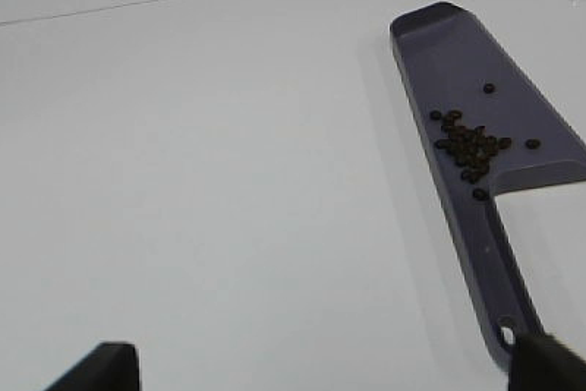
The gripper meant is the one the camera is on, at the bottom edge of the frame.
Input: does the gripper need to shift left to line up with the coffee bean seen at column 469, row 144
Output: Nope
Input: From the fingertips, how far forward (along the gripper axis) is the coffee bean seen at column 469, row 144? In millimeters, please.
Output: 383 millimeters
